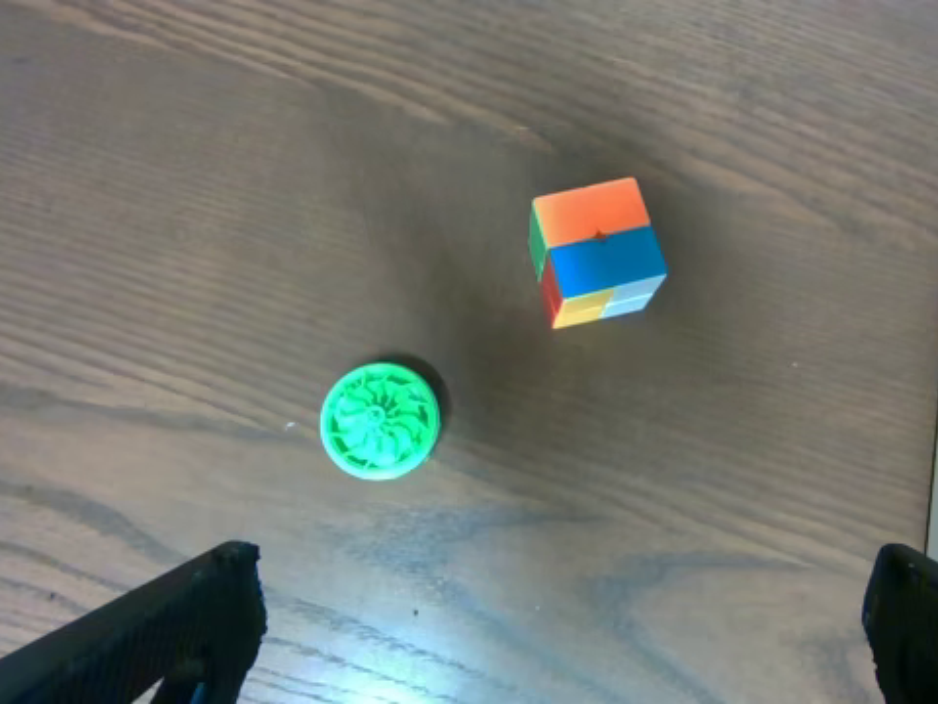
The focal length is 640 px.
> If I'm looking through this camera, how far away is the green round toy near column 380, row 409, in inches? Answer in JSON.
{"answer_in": 11.0}
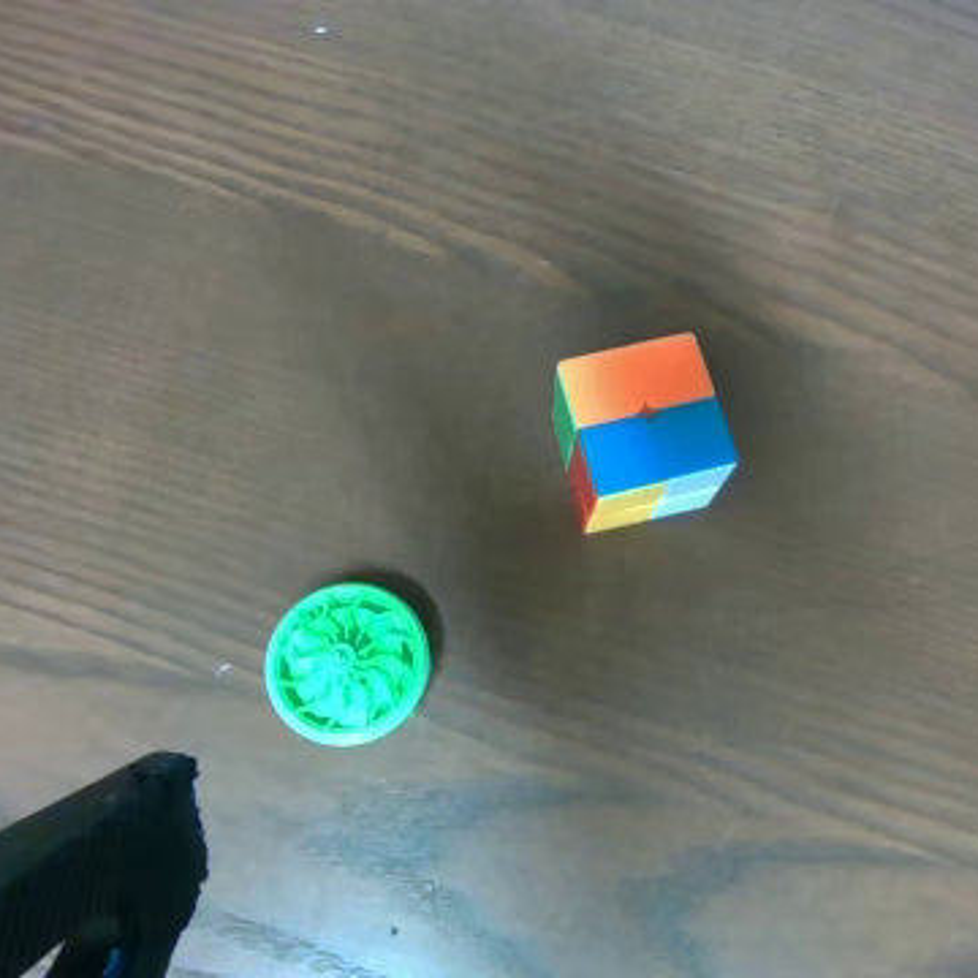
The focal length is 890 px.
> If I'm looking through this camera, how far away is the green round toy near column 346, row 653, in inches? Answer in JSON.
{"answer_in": 11.1}
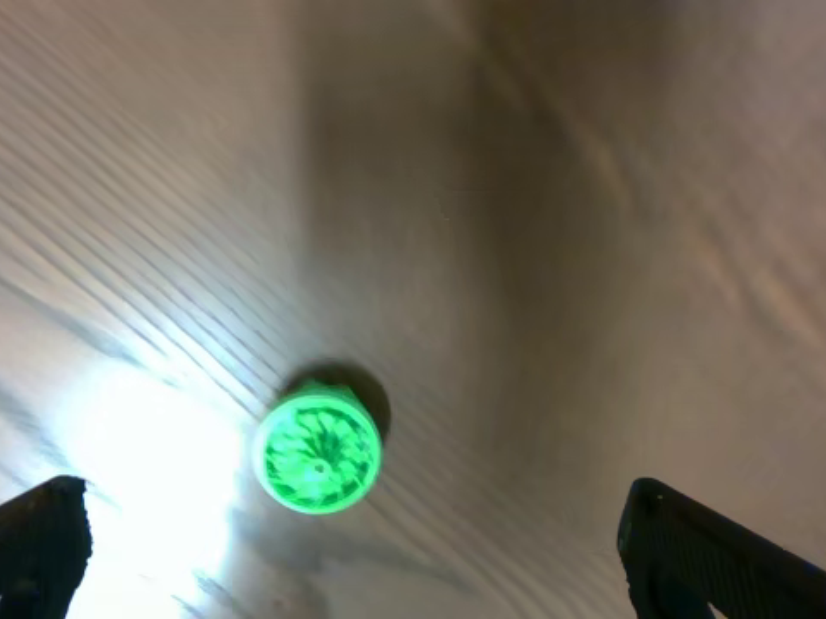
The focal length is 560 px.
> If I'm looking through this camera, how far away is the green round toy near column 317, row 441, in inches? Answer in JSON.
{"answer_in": 8.8}
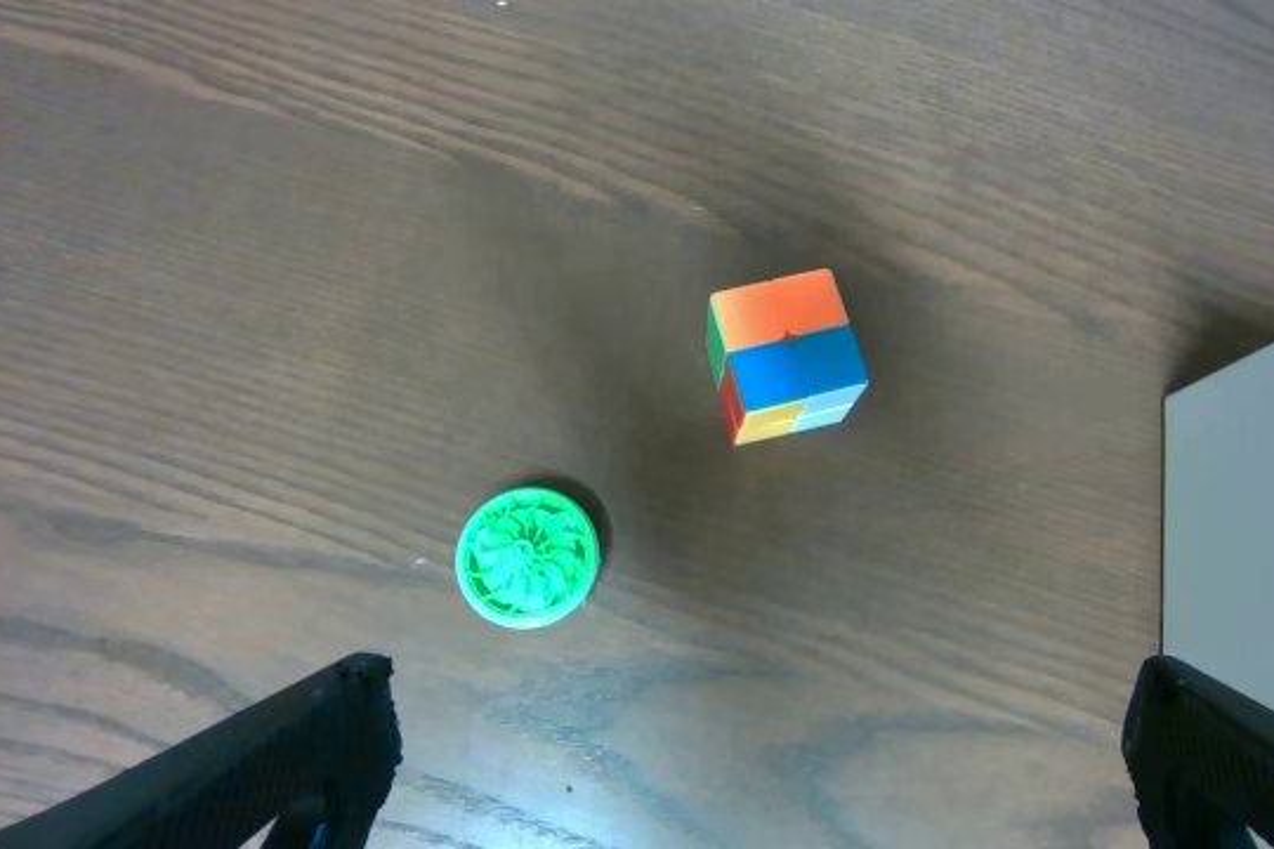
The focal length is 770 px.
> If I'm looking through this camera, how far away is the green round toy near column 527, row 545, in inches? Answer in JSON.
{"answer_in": 11.1}
